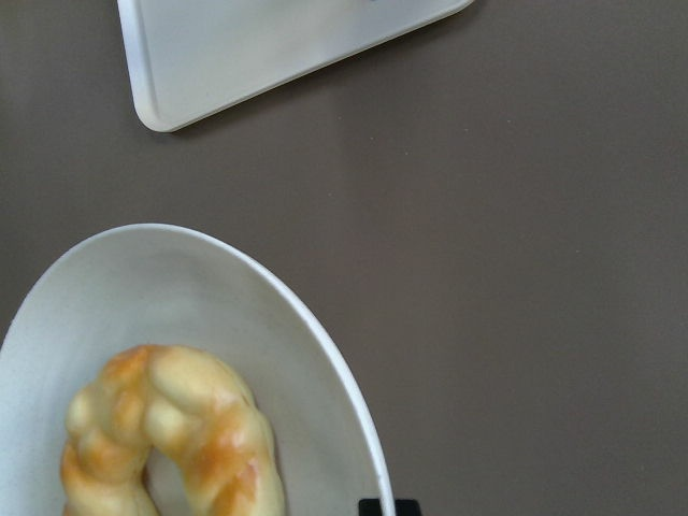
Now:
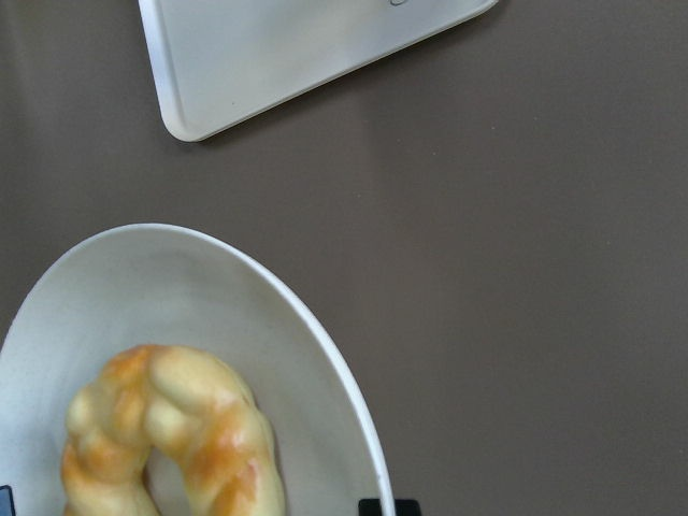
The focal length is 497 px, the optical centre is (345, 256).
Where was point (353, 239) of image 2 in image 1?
[321, 236]
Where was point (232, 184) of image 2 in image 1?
[203, 176]
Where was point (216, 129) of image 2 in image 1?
[189, 120]
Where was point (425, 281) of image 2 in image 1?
[391, 281]
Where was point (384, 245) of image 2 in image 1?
[351, 244]
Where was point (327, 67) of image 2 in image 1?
[301, 61]
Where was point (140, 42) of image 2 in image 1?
[116, 29]
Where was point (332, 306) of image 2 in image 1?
hidden
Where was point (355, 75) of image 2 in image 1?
[328, 71]
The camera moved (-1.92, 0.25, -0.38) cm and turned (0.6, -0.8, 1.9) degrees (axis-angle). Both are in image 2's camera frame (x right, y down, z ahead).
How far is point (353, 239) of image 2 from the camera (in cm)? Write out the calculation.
Same point in image 1: (321, 236)
Lens distortion: small
Without the rotation = (321, 236) rotated by (-0.6, 0.8, -1.9) degrees = (327, 242)
Shift in x = 327 - 353 = -26 px
Pixels from centre = 327 - 345 = -18 px
Depth = (focal length * move right - pixels from centre * move ahead) / shift = (497 * (-1.92) - (-18) * (-0.38)) / (-26) = (-954.24 - 6.84) / (-26) = -961.08 / (-26) = 37.0 cm
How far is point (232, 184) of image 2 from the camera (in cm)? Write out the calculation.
Same point in image 1: (203, 176)
Lens distortion: small
Without the rotation = (203, 176) rotated by (-0.6, 0.8, -1.9) degrees = (208, 186)
Shift in x = 208 - 232 = -24 px
Pixels from centre = 208 - 345 = -137 px
Depth = (focal length * move right - pixels from centre * move ahead) / shift = (497 * (-1.92) - (-137) * (-0.38)) / (-24) = (-954.24 - 52.06) / (-24) = -1006.3 / (-24) = 41.9 cm
